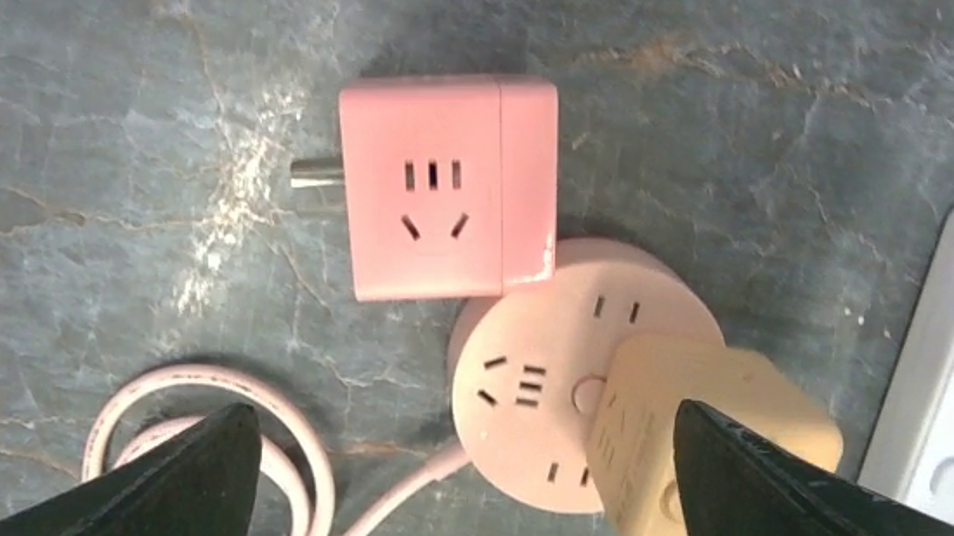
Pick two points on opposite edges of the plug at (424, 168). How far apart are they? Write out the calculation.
Physical span: about 6.0 cm
Endpoints: (424, 78), (424, 297)
Span in the image = 297 - 78 = 219 px
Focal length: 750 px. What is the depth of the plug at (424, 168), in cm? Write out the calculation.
Distance from the camera = focal length * physical span / span in the image = 750 * 6.0 / 219 = 20.5 cm
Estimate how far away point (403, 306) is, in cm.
28.1
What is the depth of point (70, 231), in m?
0.262
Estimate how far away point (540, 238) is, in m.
0.213
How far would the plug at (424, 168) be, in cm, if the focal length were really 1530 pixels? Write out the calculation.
Distance from the camera = focal length * physical span / span in the image = 1530 * 6.0 / 219 = 41.9 cm
